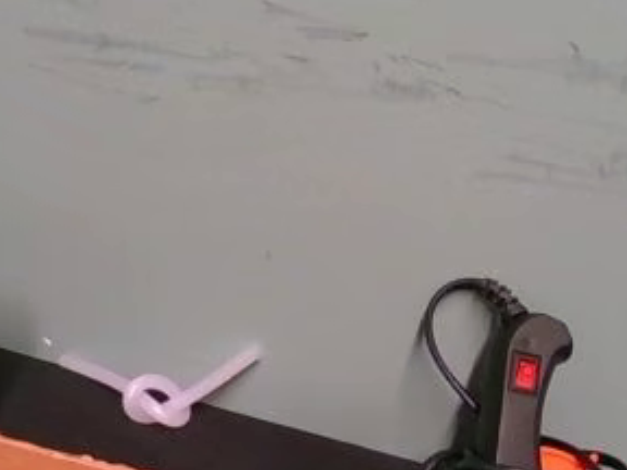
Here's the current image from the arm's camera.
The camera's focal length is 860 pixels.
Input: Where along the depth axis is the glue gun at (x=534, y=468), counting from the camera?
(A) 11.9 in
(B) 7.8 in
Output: (A)
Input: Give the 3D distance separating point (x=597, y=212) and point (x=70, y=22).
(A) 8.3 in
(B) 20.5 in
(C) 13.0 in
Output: (A)
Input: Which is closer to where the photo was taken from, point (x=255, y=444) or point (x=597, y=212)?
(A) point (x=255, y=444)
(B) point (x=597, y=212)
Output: (B)
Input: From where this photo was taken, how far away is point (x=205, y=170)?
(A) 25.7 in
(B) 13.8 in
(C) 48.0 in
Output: (B)
